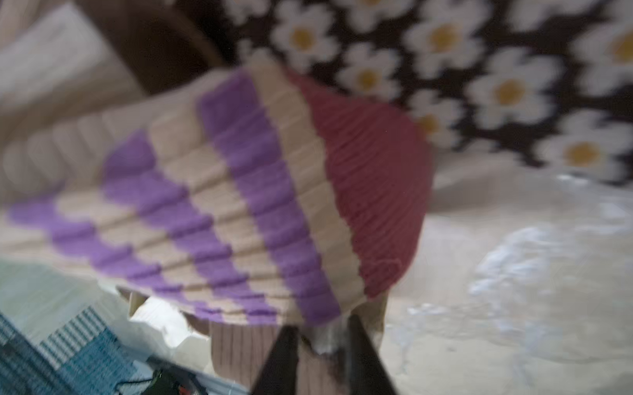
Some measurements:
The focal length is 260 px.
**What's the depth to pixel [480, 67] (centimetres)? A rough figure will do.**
7 cm.

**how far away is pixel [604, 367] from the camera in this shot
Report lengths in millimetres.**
105 mm.

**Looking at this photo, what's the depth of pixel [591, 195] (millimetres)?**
79 mm.

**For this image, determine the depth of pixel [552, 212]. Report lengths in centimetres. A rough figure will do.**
9 cm.

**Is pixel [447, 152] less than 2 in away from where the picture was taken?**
No.

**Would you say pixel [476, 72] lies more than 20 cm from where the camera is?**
No.

